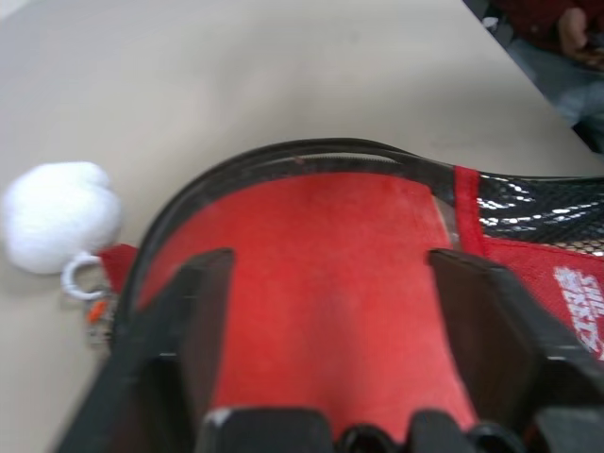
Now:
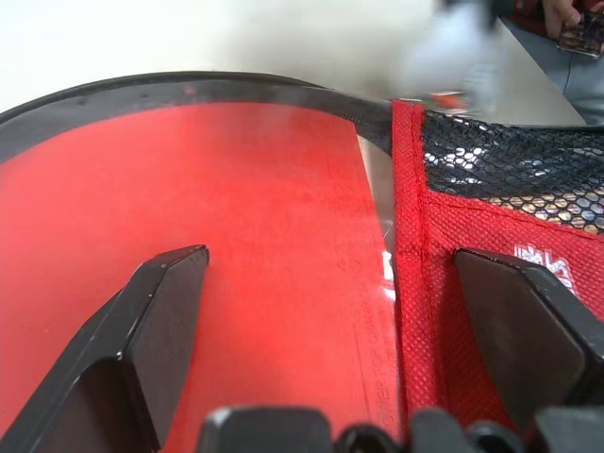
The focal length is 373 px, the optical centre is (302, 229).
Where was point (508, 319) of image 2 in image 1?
on the gripper
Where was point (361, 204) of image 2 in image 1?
hidden
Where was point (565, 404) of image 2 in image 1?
on the gripper
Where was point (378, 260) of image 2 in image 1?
hidden
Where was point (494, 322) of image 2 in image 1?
on the gripper
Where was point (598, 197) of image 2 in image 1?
out of view
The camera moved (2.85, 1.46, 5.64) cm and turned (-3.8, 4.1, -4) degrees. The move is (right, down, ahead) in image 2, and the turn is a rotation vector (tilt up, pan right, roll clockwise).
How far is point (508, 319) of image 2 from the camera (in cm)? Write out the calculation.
Match in image 1: it moves with the camera, so can't triangulate
Estimated depth ≈ 7.8 cm
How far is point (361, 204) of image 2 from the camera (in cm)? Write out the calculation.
Match in image 1: hidden, so can't triangulate
Estimated depth ≈ 12.2 cm
